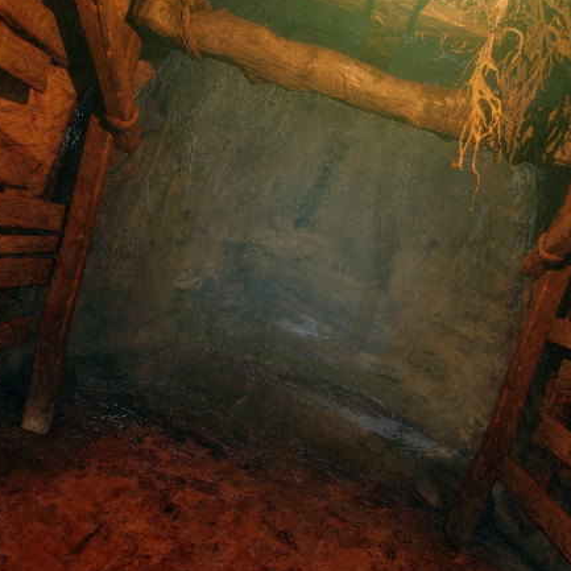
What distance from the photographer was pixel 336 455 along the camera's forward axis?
17.0 ft

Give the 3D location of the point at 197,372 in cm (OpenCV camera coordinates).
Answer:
(-134, 137, 657)

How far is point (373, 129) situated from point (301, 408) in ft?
14.9

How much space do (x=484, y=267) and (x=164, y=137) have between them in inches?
198

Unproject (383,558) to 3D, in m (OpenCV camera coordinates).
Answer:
(0.79, 2.21, 3.23)

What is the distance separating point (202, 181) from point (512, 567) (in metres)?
7.91

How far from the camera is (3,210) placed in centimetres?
324

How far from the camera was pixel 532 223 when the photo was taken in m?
4.75

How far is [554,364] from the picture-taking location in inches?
155

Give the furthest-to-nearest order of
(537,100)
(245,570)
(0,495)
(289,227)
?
(289,227), (537,100), (0,495), (245,570)

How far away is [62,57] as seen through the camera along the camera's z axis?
3407 mm

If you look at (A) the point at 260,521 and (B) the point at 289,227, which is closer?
(A) the point at 260,521

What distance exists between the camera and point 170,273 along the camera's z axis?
7.64 meters

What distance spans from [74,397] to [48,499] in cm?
193

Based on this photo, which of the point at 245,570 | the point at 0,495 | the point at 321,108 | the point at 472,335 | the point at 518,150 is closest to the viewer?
the point at 245,570

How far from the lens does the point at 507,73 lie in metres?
2.78

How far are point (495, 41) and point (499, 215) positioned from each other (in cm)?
355

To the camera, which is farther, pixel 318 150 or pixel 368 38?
pixel 318 150

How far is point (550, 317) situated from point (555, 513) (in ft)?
5.33

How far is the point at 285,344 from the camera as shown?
9.91m

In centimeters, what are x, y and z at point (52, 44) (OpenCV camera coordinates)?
(-164, -170, 326)

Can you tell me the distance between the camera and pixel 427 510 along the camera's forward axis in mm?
4283

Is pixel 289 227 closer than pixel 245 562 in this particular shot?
No
